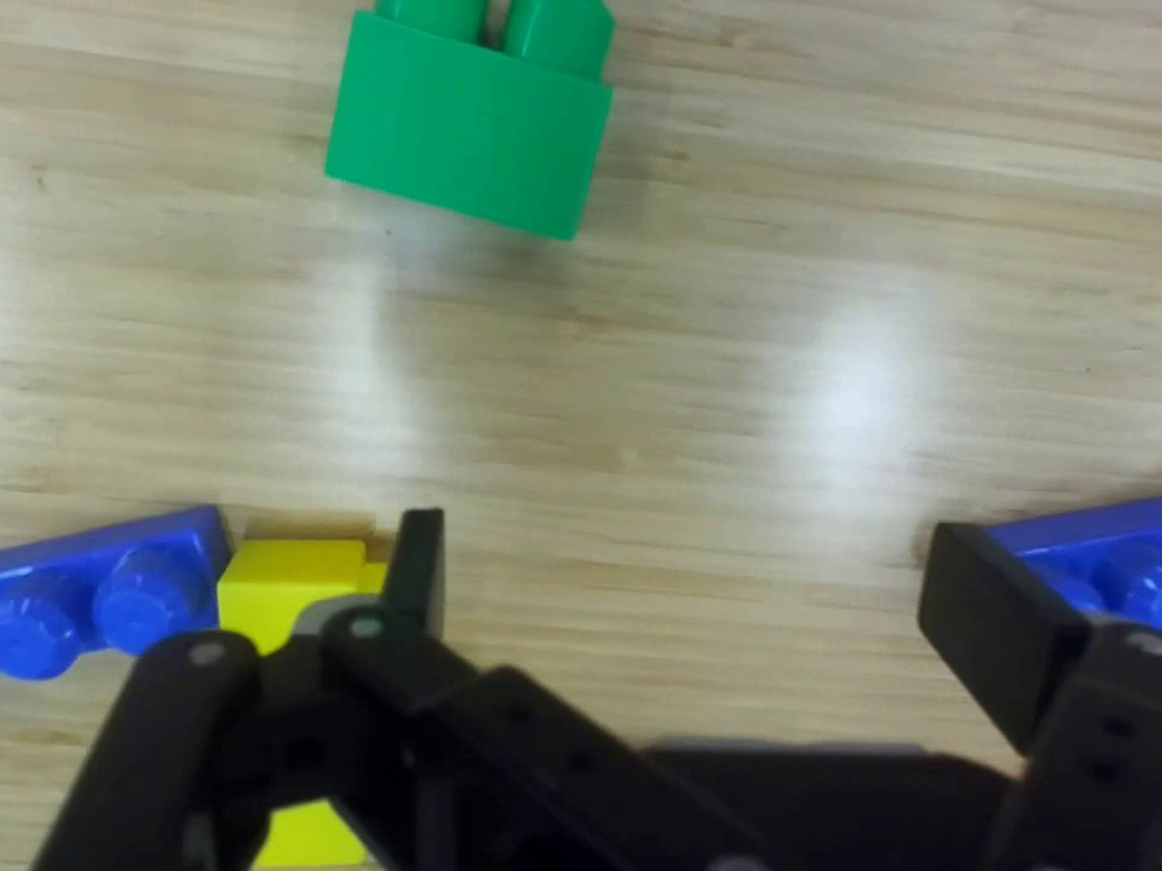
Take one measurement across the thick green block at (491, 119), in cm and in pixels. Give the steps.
Actual size ≈ 6.3 cm
Edge pixels: (341, 89), (599, 141)
Apparent size = √((599 − 341)² + (141 − 89)²) = 263 px
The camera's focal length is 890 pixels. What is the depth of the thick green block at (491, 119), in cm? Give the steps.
Depth = focal length × actual size ÷ apparent size = 890 × 6.3 ÷ 263 = 21.3 cm
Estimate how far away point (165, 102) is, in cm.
23.5
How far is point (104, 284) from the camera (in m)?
0.25
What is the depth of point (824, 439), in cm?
27.7
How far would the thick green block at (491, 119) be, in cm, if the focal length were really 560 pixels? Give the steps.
Depth = focal length × actual size ÷ apparent size = 560 × 6.3 ÷ 263 = 13.4 cm
